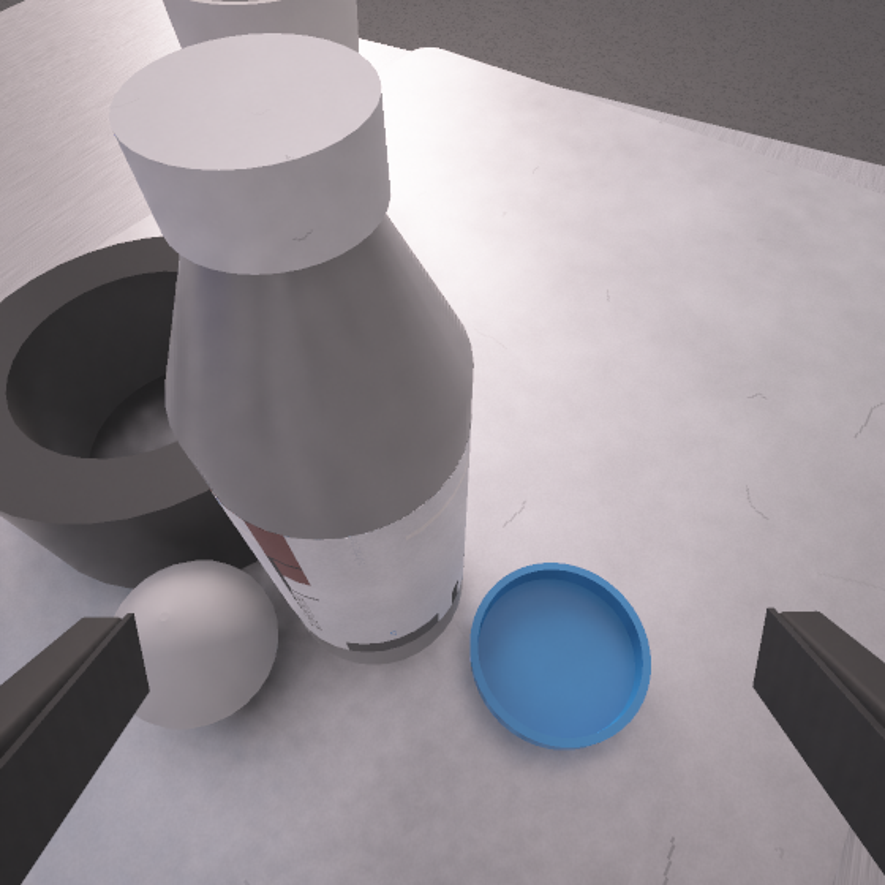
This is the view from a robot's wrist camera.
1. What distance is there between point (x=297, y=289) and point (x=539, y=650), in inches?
Approximately 5.5 inches
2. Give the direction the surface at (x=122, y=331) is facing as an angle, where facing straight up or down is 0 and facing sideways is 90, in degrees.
Approximately 90°
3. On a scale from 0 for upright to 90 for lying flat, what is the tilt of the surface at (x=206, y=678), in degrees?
Approximately 40°
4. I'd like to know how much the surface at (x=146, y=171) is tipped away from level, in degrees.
Approximately 89°
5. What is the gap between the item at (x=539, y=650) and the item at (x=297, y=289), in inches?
Approximately 0.3 inches
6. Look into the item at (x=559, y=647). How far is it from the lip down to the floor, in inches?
Approximately 0.3 inches
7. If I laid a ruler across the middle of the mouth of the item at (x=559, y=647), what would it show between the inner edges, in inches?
Approximately 1.8 inches
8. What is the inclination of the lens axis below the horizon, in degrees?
Approximately 56°
